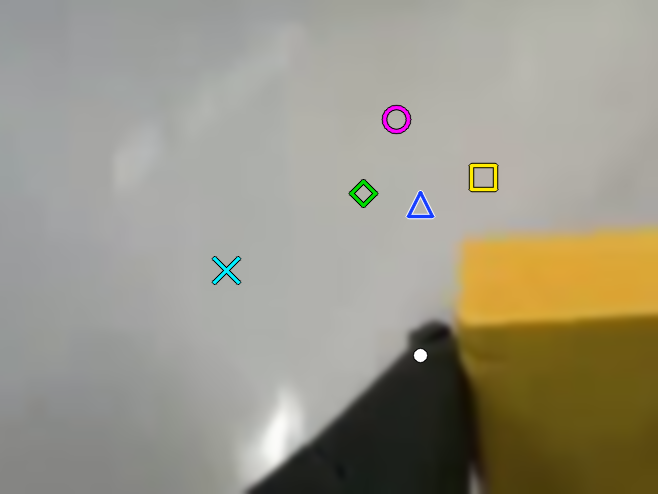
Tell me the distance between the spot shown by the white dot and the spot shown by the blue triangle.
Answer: It's about 20.3 centimetres.
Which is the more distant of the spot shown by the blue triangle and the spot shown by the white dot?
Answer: The spot shown by the blue triangle is further away.
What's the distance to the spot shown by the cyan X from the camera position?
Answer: Somewhere near 27.7 centimetres.
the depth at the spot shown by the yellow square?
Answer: Its depth is about 30.7 centimetres.
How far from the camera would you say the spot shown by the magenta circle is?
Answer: Close to 30.2 centimetres.
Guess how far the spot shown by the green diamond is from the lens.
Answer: 29.4 centimetres or so.
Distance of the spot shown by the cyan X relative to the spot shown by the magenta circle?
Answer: About 7.7 centimetres, straight-line.
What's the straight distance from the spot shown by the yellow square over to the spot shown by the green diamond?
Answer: Estimated: 4.5 centimetres.
